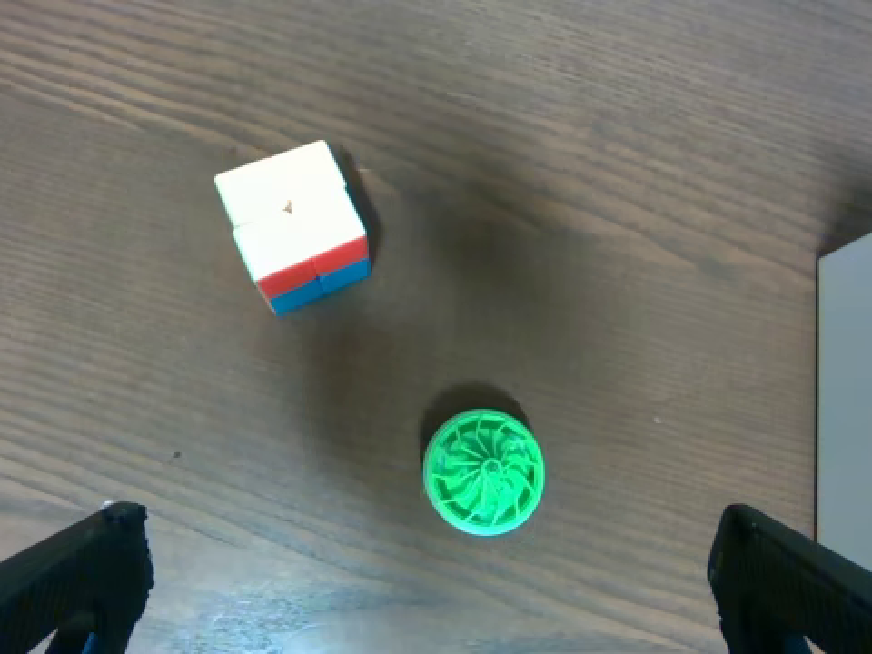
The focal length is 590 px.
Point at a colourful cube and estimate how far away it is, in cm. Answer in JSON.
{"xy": [298, 229], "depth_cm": 23.7}
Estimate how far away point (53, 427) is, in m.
0.257
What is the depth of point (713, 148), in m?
0.330
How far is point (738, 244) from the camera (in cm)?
31.6
